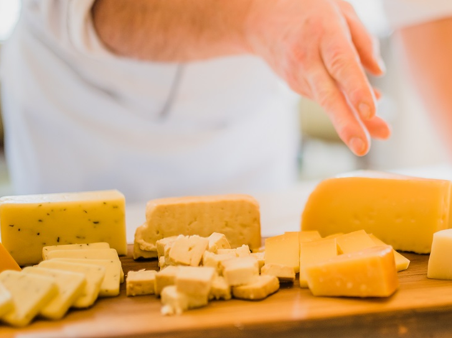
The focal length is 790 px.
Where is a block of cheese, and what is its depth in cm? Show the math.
Position in the image: (380, 209)
Endpoints: (305, 207), (448, 212)
Span in the image = √((448 - 305)² + (212 - 207)²) = 143 px
Physical span ≈ 13.5 cm
Depth = focal length × physical span / span in the image = 790 × 13.5 / 143 = 74.6 cm
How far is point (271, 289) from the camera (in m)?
0.634
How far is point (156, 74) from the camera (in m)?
1.024
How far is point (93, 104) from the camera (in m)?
1.058
